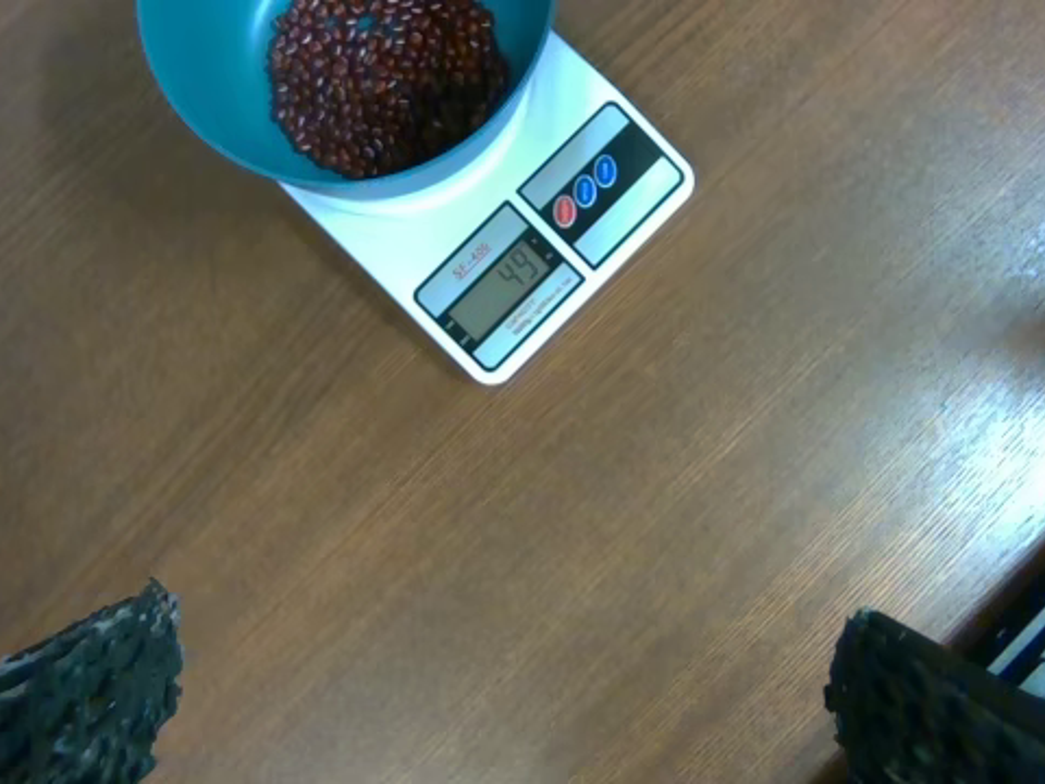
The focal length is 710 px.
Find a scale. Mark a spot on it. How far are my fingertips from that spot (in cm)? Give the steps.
Where the fingertips would meet: at (511, 643), depth ~ 9.5 cm
Scale: at (495, 249), depth ~ 35.1 cm
Forward = object depth - fingertip depth = 35.1 - 9.5 = 25.6 cm
Right of the fingertips ~ -1.0 cm
Down from the fingertips ~ -10.5 cm
Straight-line distance = sqrt(forward**2 + right**2 + down**2) = sqrt(25.6**2 + (-1.0)**2 + (-10.5)**2) = 27.7 cm
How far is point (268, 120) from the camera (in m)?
0.34
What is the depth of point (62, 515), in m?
0.37
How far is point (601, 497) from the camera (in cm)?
36.0
